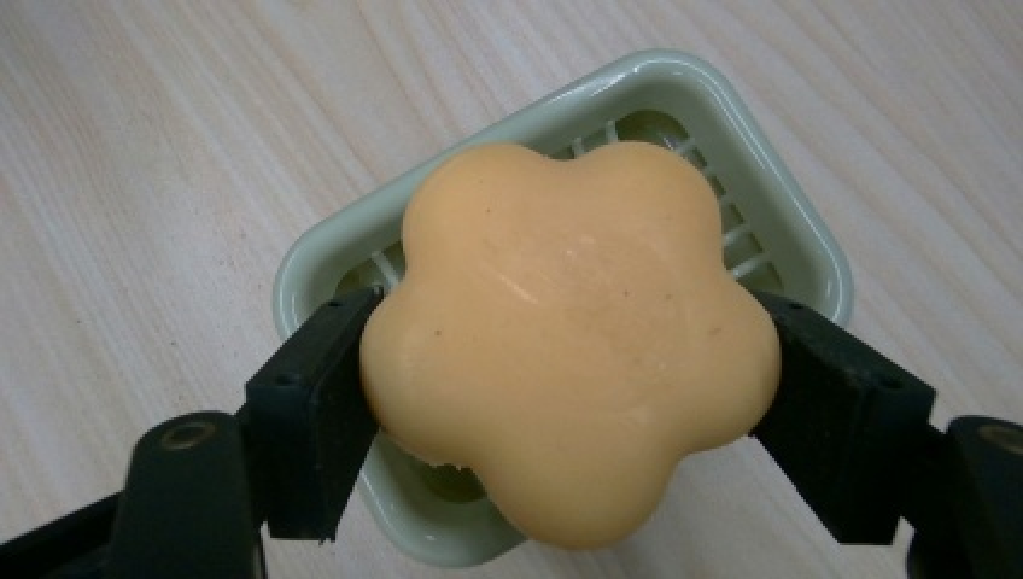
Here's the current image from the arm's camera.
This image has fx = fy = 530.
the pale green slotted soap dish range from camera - 0.130 m
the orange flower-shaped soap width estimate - 0.056 m
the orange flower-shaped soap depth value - 0.069 m
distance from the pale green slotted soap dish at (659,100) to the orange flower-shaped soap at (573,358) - 0.088 m
